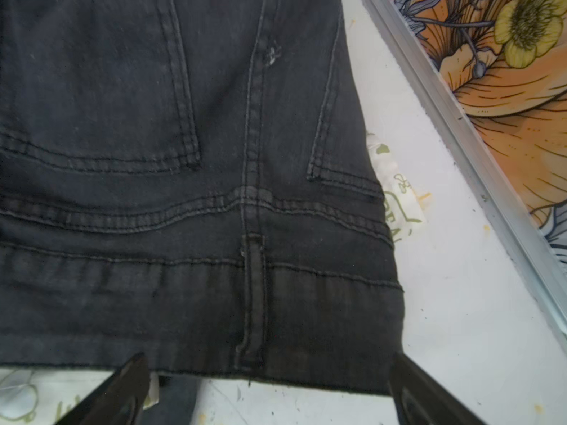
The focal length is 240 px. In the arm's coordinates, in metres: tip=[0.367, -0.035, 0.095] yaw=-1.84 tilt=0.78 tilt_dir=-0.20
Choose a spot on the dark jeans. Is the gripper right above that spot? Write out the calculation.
Dark jeans: at (156, 194)
Where the gripper would land: (268, 357)
Offset right in the image ≈ -0.066 m
Offset up in the image ≈ 0.081 m
Image right, in the arm's axes = (cos(yaw), sin(yaw)) = (cos(-1.84), sin(-1.84)) = (-0.266, -0.964)
Image up, in the arm's axes = (-sin(yaw), cos(yaw)) = (0.964, -0.266)
Move = offset right × image right + offset up × image up = -0.066 × (-0.266, -0.964) + 0.081 × (0.964, -0.266) = (0.096, 0.042) m
Target = tip + move = (0.367, -0.035) + (0.096, 0.042) = (0.463, 0.007) m
Distance to move = √(0.096² + 0.042²) = 0.105 m
Lined up (within 0.02 m)? 0.105 ≥ 0.02, so no
